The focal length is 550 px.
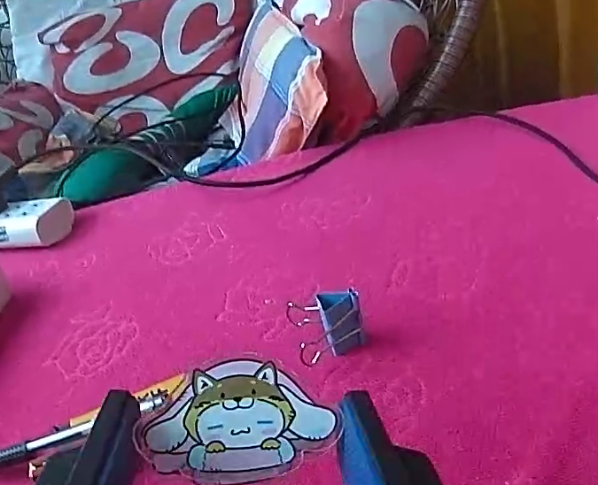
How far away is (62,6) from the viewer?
0.81 m

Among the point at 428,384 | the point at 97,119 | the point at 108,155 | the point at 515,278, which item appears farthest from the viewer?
the point at 97,119

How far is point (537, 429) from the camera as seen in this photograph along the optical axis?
0.20m

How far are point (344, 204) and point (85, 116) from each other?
532mm

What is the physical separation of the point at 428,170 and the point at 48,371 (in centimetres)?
29.2

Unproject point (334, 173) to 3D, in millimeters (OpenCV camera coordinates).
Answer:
(28, -53, 418)

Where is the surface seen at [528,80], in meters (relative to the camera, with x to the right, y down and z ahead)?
(0.288, -0.200, 0.615)

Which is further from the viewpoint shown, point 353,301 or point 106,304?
point 106,304

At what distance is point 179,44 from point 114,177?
1.075 ft

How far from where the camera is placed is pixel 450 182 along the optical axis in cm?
37.0

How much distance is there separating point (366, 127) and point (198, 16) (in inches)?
17.87

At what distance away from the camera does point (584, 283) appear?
262mm

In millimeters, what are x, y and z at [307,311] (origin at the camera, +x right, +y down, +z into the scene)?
(5, 37, 291)

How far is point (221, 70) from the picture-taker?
30.15 inches

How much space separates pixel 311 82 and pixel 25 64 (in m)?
0.62

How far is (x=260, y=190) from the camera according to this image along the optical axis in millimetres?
420

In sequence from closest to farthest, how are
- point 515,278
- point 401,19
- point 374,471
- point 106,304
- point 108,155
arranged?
point 374,471 < point 515,278 < point 106,304 < point 401,19 < point 108,155

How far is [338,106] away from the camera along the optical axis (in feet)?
1.43

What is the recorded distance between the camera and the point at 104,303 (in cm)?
33.6

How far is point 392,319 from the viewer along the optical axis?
27.2cm

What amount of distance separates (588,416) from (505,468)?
46mm

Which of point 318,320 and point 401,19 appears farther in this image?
point 401,19
